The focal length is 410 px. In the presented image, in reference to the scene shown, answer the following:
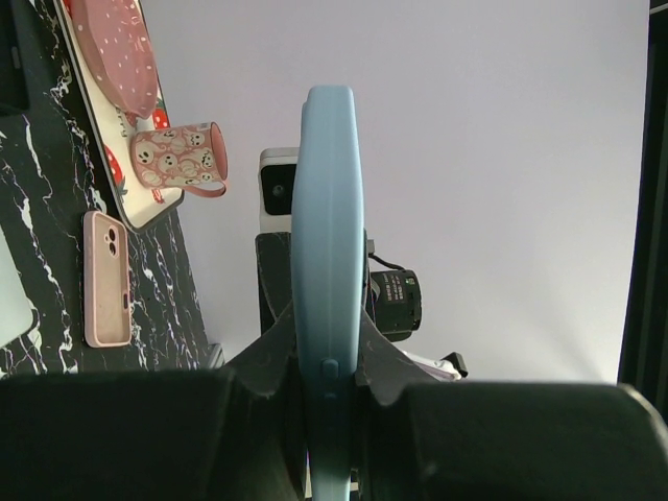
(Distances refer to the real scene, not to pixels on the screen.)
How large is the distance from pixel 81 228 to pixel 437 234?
0.651 meters

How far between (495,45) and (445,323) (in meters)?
0.578

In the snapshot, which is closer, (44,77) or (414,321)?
(414,321)

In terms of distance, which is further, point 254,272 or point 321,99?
point 254,272

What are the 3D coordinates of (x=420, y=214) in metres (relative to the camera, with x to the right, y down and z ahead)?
(0.177, -0.083, 0.852)

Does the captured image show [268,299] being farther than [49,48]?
No

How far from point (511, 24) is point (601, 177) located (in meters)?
0.361

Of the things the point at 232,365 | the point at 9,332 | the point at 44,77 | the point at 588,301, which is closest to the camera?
the point at 232,365

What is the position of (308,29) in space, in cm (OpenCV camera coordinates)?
(-5.0, -41.6, 74.9)

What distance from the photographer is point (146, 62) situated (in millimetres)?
629

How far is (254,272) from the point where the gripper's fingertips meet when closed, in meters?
0.735

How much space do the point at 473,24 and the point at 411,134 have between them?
22.6 cm

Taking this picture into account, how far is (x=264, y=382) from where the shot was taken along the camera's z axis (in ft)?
0.238

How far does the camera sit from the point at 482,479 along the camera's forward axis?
1.31 inches

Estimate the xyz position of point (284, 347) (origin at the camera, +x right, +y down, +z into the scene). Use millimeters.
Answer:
(-12, 22, 95)

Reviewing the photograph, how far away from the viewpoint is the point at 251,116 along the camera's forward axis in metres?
0.781

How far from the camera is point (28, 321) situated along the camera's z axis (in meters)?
0.335

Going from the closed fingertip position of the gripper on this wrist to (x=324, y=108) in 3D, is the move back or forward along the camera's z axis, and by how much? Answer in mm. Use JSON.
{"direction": "back", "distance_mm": 56}

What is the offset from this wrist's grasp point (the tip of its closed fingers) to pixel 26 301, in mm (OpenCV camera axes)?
(-255, 20, 186)

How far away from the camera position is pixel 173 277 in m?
0.691

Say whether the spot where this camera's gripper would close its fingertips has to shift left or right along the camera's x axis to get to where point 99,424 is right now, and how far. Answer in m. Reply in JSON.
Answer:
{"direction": "left", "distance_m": 0.016}

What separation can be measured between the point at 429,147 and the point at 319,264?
0.792 metres

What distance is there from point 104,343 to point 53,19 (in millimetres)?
360

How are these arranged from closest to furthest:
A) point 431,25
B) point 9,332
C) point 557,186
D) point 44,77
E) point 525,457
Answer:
point 525,457 → point 9,332 → point 44,77 → point 431,25 → point 557,186

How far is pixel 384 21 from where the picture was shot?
2.466ft

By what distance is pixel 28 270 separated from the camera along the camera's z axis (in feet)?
1.157

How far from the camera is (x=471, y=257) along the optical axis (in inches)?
34.66
